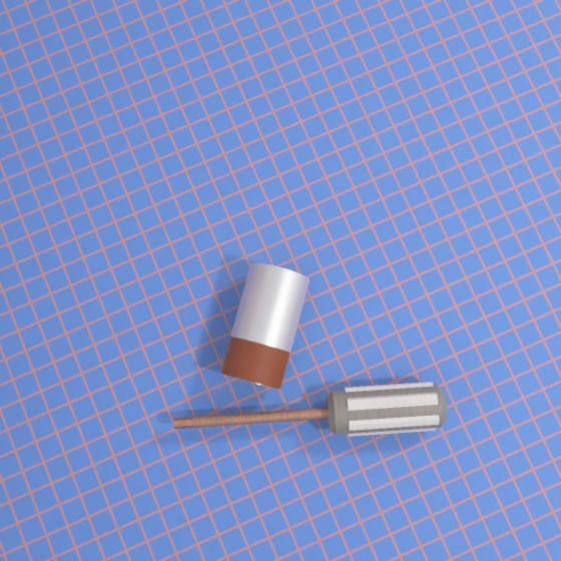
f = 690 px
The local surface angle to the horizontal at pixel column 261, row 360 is 13°.
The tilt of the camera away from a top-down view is 8°.
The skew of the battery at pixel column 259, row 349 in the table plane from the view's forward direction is 17°.
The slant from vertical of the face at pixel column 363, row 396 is 37°.
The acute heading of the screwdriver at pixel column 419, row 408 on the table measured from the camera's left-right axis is 4°.
